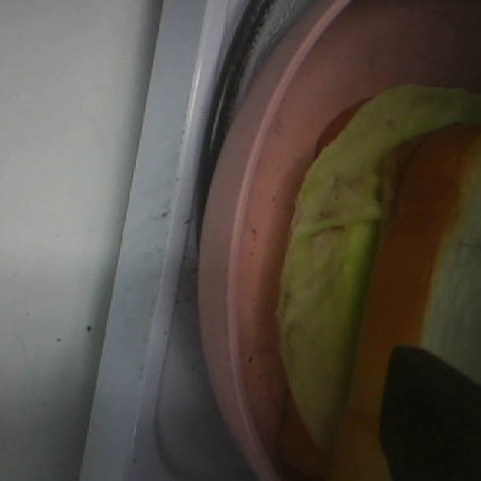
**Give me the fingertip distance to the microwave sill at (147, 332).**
about 7.7 cm

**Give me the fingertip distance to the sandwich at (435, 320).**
about 9.5 cm

